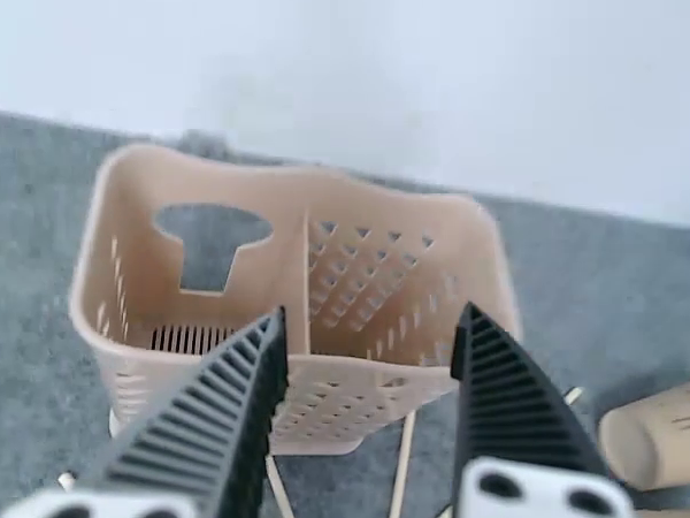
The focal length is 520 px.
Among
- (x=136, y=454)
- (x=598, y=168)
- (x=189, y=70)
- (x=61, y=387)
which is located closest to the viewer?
(x=136, y=454)

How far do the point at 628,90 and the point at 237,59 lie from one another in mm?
310

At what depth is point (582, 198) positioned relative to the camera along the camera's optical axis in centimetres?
52.9

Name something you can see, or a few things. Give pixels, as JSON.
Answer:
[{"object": "basket", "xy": [350, 403]}]

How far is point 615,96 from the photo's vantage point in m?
0.423

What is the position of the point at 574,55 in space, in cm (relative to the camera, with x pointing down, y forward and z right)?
(-15.2, 39.0, 17.2)

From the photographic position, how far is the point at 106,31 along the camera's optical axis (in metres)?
0.365

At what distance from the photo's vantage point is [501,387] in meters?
0.102

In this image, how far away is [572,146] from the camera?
1.539 feet

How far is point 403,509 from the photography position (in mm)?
342

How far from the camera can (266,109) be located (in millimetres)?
426

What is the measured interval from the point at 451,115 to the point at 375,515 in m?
0.311

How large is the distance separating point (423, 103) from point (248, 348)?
0.354 m

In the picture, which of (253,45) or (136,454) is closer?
(136,454)

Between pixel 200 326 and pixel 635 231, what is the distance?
428 millimetres

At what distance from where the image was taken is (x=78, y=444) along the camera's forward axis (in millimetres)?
293

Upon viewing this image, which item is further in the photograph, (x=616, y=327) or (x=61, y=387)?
(x=616, y=327)

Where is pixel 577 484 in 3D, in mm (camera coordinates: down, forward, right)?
(33, 77, 34)
